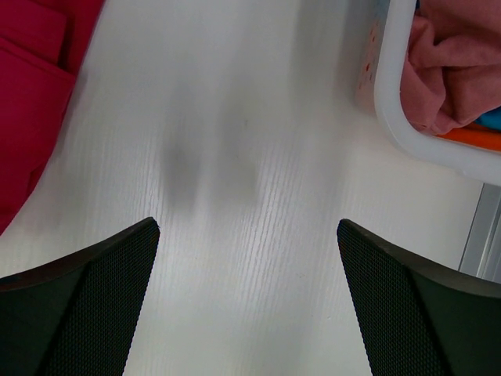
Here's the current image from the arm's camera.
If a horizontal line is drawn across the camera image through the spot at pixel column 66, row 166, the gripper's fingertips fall below it.
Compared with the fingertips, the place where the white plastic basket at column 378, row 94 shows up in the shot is higher.
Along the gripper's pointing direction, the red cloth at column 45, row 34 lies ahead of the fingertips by 12.5 centimetres.
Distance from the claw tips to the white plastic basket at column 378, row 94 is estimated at 9.5 centimetres.
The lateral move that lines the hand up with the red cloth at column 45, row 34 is 13.5 centimetres to the left.
